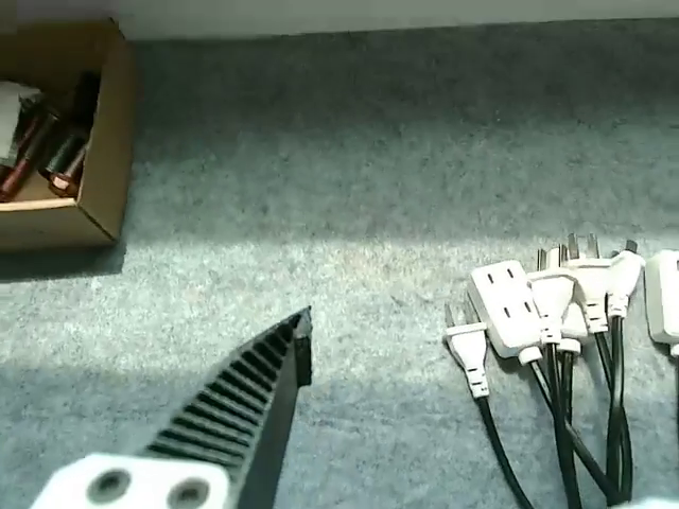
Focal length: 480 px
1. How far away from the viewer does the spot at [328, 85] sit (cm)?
36.0 cm
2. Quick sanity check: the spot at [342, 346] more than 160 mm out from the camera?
yes
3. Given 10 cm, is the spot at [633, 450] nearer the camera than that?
no
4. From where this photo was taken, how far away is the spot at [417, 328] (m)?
0.278 m
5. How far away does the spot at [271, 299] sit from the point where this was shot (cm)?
29.2 cm
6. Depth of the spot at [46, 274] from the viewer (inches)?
12.2 in
